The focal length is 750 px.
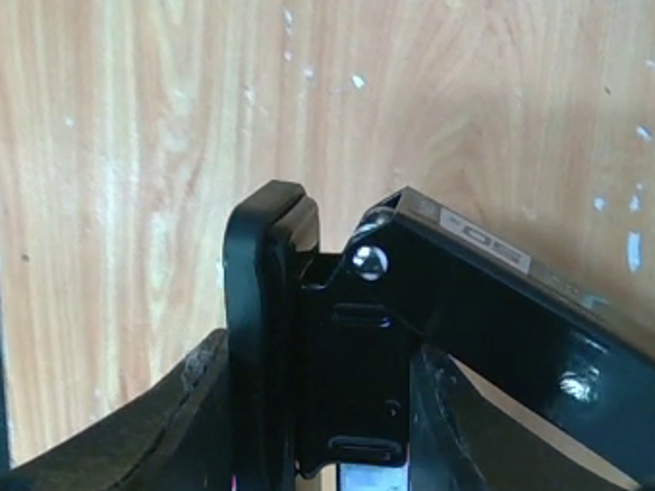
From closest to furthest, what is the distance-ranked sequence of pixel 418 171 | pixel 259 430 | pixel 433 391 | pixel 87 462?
1. pixel 87 462
2. pixel 433 391
3. pixel 259 430
4. pixel 418 171

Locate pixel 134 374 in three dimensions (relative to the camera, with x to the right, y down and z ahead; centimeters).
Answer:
(-6.4, 4.3, 25.2)

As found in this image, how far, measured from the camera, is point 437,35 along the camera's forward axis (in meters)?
0.179

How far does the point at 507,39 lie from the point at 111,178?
0.131m

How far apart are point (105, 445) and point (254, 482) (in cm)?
5.0

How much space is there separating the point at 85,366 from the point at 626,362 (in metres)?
0.192

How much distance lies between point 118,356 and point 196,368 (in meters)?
0.141

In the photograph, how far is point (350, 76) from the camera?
192mm

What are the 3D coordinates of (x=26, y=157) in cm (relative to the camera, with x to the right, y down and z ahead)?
(-10.0, -2.9, 25.5)

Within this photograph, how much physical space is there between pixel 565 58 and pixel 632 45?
0.014 metres

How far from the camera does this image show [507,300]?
127 mm

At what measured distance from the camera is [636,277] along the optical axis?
0.551 feet

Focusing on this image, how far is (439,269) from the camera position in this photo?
12.7 cm

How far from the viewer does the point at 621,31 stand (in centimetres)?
15.9

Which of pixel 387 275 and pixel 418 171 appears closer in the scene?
pixel 387 275

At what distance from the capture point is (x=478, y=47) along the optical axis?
0.574 ft

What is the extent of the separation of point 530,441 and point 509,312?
40mm

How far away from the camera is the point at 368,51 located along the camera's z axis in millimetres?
188

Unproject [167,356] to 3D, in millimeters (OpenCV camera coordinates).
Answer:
(-51, 36, 243)

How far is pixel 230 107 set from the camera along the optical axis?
212 mm

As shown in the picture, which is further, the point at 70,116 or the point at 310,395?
the point at 70,116

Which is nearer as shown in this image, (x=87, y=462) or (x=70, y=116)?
(x=87, y=462)

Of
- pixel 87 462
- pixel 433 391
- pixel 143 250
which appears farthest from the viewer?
pixel 143 250
